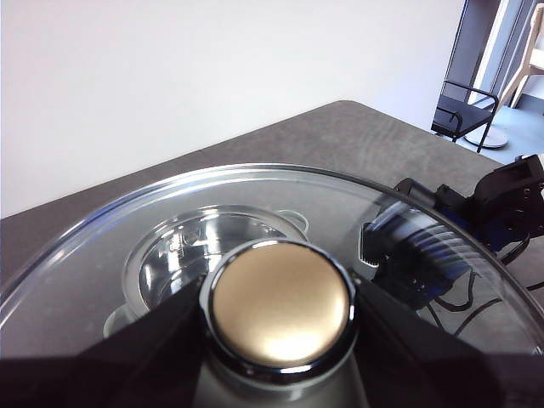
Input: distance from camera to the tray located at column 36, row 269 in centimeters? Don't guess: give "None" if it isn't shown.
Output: None
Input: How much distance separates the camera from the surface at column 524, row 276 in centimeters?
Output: 66.1 centimeters
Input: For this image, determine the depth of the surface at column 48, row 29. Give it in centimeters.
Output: 65.7 centimeters
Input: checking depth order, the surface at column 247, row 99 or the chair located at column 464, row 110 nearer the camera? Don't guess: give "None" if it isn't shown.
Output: The surface at column 247, row 99
